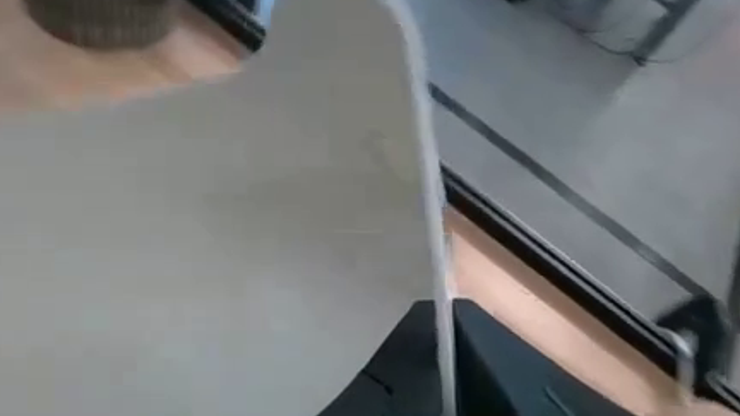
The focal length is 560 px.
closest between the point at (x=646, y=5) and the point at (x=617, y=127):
the point at (x=617, y=127)
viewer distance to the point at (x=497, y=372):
0.07m
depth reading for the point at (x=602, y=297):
0.51m
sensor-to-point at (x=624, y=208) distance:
2.12m
